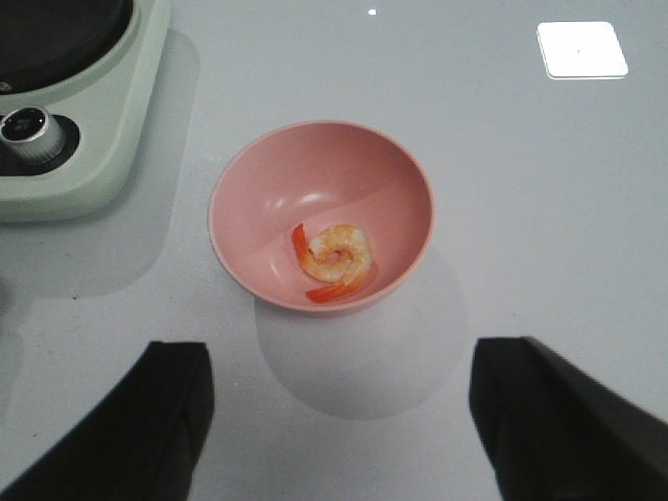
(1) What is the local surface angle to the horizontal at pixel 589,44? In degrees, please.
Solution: ~0°.
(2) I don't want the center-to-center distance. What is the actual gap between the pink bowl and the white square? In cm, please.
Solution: ~18.8 centimetres.
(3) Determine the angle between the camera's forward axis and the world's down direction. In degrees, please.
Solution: ~29°.
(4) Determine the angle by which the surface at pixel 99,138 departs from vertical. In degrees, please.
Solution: ~89°.
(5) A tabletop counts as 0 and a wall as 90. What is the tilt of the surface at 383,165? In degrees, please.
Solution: ~67°.
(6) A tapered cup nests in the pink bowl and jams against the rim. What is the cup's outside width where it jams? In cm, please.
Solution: ~12.8 centimetres.
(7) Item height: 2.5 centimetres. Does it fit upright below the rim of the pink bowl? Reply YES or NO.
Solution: YES.
